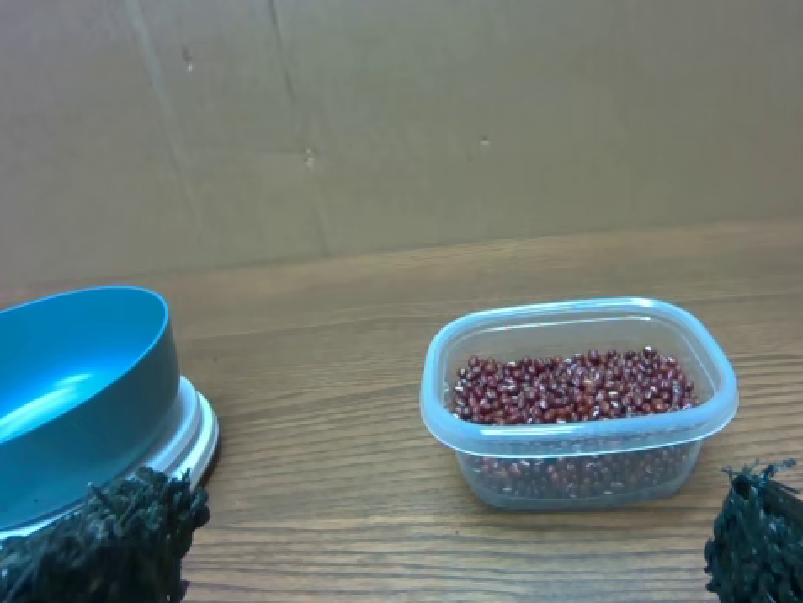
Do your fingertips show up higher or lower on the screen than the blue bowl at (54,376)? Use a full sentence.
The fingertips are lower in the camera image.
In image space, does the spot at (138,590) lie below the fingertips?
Yes.
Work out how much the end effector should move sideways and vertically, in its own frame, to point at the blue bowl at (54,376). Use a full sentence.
Aligning the claw with the blue bowl at (54,376) in the gripper's frame takes 27.9 cm left and 13.0 cm down.
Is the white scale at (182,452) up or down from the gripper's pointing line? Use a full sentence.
To aim directly at the white scale at (182,452), the end effector must shift, in its own frame, down.
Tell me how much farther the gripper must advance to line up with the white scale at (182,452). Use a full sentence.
The approach-axis offset between the TCP and the white scale is 18.9 cm.
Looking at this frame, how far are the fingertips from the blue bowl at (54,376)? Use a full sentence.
The straight-line distance between the gripper tips and the blue bowl is 39.1 cm.
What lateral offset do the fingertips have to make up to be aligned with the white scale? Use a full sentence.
The left/right displacement of the white scale relative to the tool tip is 17.0 cm left.
